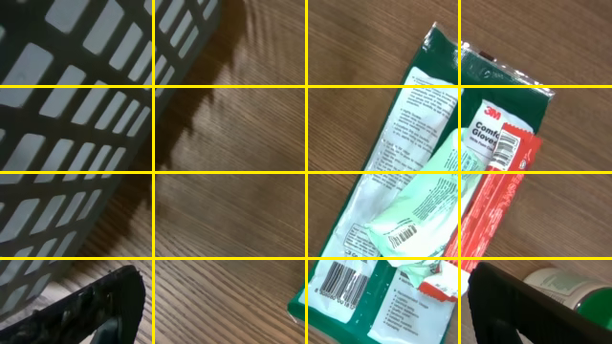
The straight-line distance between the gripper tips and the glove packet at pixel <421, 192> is 18.8 cm.
